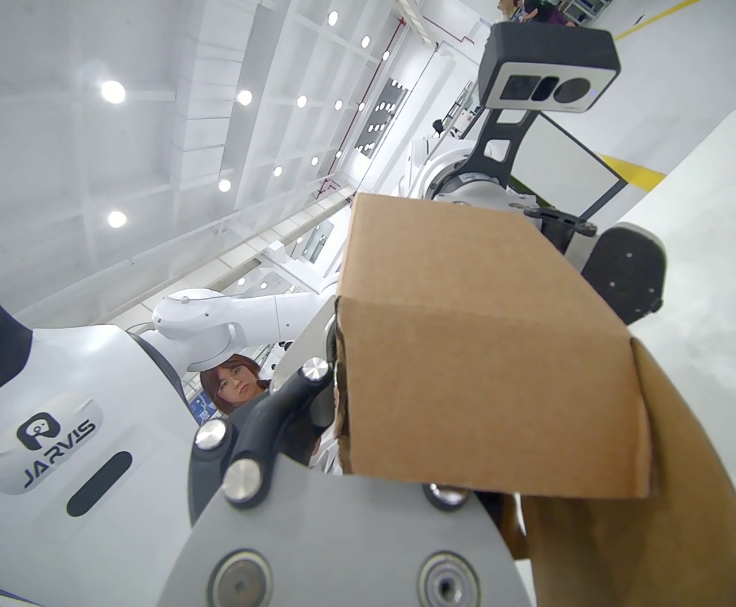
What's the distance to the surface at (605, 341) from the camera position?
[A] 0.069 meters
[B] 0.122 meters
A
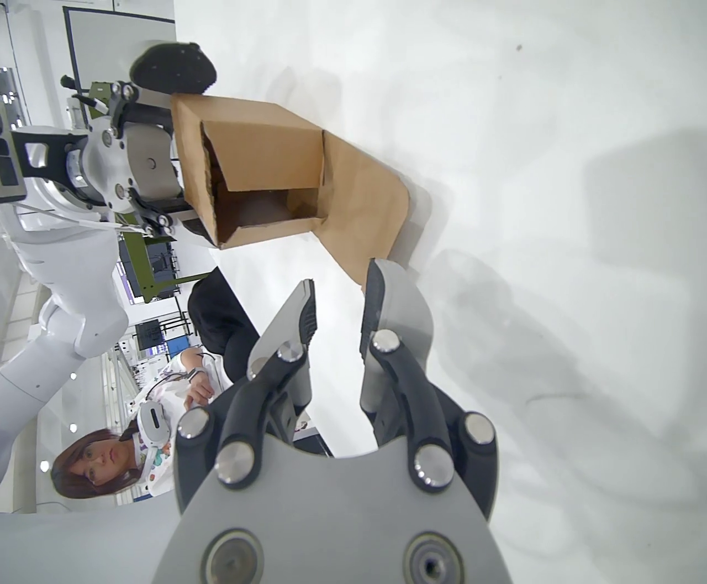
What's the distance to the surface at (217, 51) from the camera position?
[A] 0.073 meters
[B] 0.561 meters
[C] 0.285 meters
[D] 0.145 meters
C
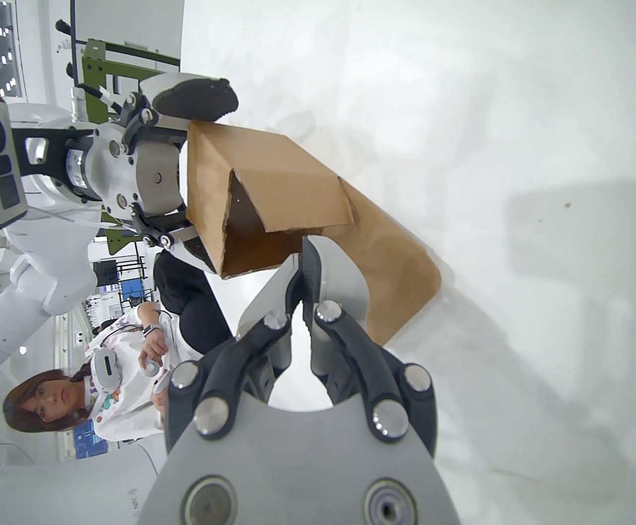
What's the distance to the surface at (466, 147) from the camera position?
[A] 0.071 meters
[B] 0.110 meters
B
